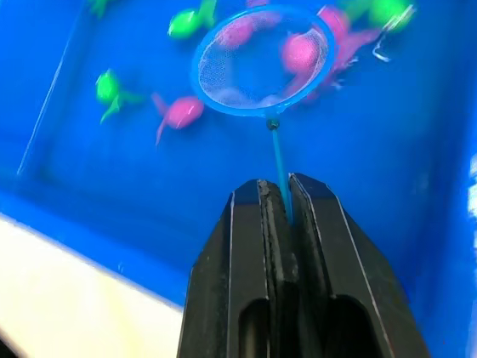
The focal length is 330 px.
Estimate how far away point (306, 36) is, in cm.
16.1
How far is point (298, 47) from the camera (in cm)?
17.0
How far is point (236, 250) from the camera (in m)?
0.063
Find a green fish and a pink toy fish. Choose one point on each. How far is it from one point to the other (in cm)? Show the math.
Green fish: pixel (187, 21), depth ≈ 20.6 cm
Pink toy fish: pixel (187, 109), depth ≈ 18.9 cm
Difference across the image ≈ 5.7 cm
Depth difference = 20.6 - 18.9 = 1.7 cm
Straight-line distance = sqrt(difference across the image^2 + depth difference^2) = sqrt(5.7^2 + 1.7^2) = 5.9 cm
